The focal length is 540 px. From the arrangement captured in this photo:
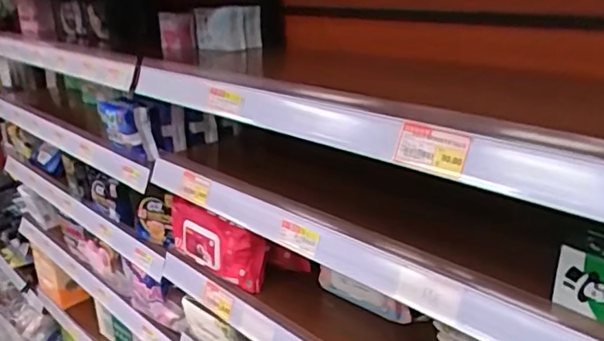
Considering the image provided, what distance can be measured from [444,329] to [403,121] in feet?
1.098

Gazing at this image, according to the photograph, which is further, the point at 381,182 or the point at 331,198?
the point at 331,198

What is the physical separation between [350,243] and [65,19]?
0.872 metres

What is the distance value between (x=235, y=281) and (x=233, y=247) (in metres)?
0.056

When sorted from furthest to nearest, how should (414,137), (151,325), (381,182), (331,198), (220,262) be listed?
(151,325), (220,262), (331,198), (381,182), (414,137)

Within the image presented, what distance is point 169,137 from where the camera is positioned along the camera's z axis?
89.5 cm

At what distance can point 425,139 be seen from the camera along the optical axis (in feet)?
1.574

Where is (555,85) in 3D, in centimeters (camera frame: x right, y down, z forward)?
(30.0, -10.0, 63.9)

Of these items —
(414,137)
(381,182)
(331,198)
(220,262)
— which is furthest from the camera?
(220,262)

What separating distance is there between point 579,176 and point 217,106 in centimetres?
40.4

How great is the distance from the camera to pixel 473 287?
0.507 m

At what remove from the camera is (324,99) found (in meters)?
0.531

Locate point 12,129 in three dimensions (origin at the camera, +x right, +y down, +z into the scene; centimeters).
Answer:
(-72.1, -10.2, 134.7)

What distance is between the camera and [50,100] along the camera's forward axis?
146.5 centimetres

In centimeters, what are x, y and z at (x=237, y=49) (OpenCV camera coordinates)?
(-10.4, -19.3, 86.5)

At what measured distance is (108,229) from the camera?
3.474 ft

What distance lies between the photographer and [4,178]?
1861mm

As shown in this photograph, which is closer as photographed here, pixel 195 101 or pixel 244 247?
pixel 195 101

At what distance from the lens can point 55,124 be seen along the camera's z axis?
43.13 inches

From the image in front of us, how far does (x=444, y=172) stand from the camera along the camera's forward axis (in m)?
0.459

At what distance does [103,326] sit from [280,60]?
0.921 meters

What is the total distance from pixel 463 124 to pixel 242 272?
1.510 feet

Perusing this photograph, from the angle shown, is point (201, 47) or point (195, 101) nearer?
point (195, 101)
